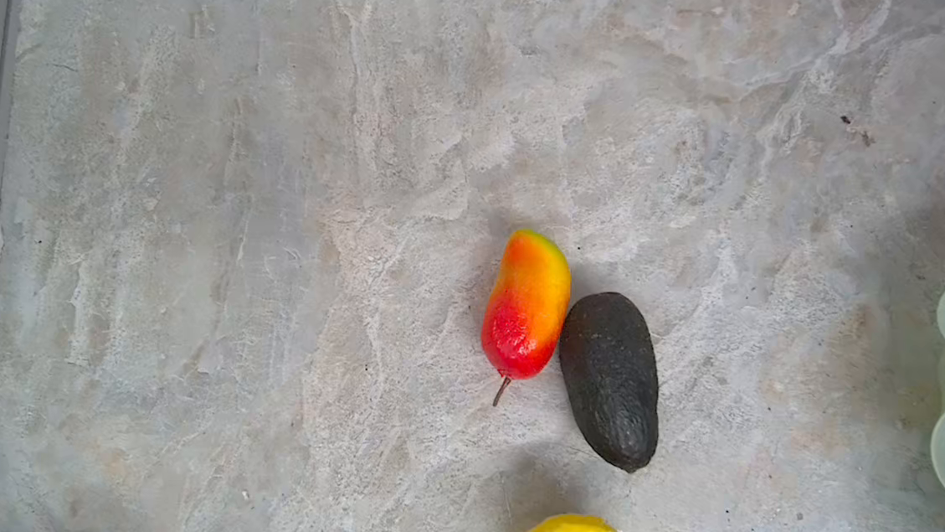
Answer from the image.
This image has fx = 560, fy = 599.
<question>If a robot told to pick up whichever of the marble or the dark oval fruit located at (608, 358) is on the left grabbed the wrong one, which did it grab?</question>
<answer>the marble</answer>
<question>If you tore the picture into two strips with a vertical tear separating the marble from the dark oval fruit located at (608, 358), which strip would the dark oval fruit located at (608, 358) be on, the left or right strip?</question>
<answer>left</answer>
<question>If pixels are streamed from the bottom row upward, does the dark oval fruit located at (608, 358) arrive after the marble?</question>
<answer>no</answer>
